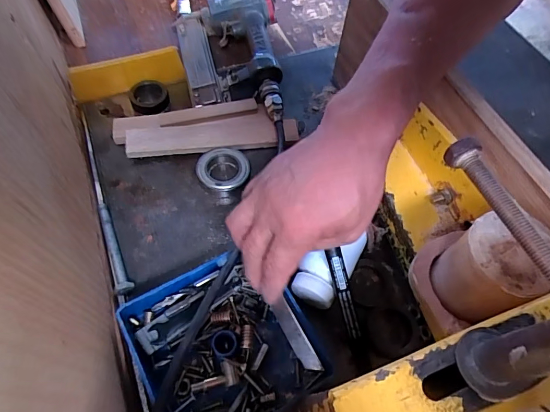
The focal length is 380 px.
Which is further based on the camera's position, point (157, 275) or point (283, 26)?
point (283, 26)

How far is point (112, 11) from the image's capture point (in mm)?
559

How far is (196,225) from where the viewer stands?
40.5cm

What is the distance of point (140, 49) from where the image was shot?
21.14 inches

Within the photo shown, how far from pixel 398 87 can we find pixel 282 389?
0.260m

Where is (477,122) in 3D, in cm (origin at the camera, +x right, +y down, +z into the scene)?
(17.1, -7.1, 32.3)

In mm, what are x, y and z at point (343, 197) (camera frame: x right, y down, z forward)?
(47, -6, 265)

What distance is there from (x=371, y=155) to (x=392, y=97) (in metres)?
0.043

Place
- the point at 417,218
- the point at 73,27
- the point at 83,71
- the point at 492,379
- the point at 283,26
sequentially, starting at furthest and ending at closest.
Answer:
the point at 283,26
the point at 73,27
the point at 83,71
the point at 417,218
the point at 492,379

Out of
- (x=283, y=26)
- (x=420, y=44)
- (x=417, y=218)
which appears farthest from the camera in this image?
(x=283, y=26)

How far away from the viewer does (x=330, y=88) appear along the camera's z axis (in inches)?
20.55

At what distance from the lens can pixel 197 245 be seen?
1.284 ft

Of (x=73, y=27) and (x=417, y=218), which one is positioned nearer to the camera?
(x=417, y=218)

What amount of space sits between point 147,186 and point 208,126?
101 mm

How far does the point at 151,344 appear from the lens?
33.1cm

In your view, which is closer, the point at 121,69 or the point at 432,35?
the point at 432,35

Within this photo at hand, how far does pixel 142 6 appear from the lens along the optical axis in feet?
1.852

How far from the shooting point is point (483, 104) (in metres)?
0.324

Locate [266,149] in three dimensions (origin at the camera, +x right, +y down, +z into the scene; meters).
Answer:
(-0.010, -0.068, 0.461)

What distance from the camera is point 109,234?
1.256 feet

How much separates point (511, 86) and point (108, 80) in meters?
0.543

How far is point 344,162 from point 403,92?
6.6cm

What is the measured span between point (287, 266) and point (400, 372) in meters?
0.103
